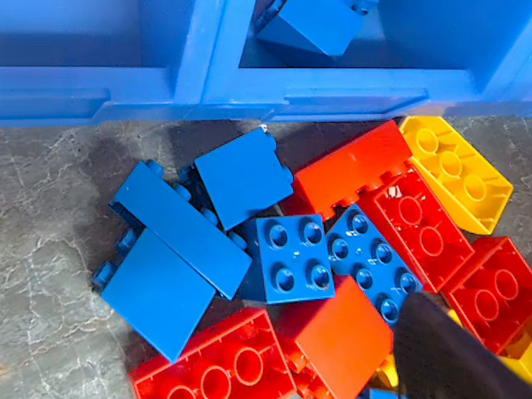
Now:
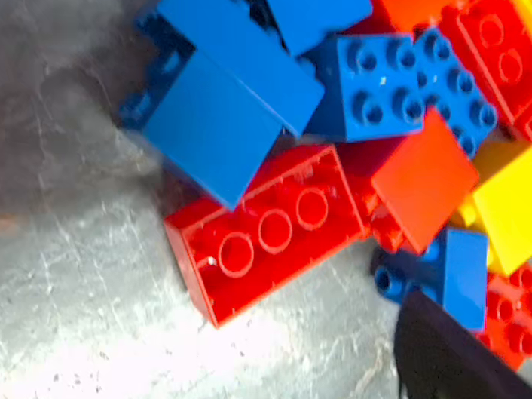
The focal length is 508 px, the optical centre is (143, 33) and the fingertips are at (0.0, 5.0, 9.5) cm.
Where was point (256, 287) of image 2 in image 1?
out of view
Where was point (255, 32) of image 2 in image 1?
[193, 214]
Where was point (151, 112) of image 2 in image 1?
[110, 279]
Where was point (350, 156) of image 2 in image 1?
[278, 319]
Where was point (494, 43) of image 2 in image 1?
[414, 220]
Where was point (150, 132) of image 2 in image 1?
[107, 296]
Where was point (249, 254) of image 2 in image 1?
out of view
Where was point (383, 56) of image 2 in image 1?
[294, 233]
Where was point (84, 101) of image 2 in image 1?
[66, 269]
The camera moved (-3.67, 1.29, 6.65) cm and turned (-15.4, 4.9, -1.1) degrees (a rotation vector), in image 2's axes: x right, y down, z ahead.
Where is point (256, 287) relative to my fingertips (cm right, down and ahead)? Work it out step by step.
Same point in image 1: out of view, so can't triangulate
Depth by eye ≈ 17.0 cm
Right of the camera ≈ 3.8 cm
Down from the camera ≈ 8.0 cm
From the fingertips = (right, down, depth) − fingertips = (3.8, 8.0, 17.0) − (0.0, 5.0, 9.5) = (3.8, 3.0, 7.5) cm
Would closing now pinch that exact spot? no
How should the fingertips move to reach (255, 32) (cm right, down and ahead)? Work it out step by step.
Same point in image 1: (193, 214)
Lens distortion: small
With the camera's turn undone = (193, 214) rotated by (15.4, -4.9, 1.1) degrees = (146, 70)
Disparity in x = 146 − 255 = -109 px
Pixels from centre = 146 − 143 = 3 px
Depth = (focal length × move right − pixels from centre × move ahead) / disparity = (508 × (-3.67) − 3 × 6.65) / (-109) = (-1864.36 − 19.95) / (-109) = -1884.31 / (-109) = 17.3 cm
Right of the camera = (x − centre x) × depth / focal length = (255 − 143) × 17.3 / 508 = 3.8 cm
Down from the camera = (y − centre y) × depth / focal length = (32 − 33) × 17.3 / 508 = 0.0 cm
From the fingertips = (right, down, depth) − fingertips = (3.8, 0.0, 17.3) − (0.0, 5.0, 9.5) = (3.8, -5.0, 7.8) cm
Would closing now pinch that exact spot? no
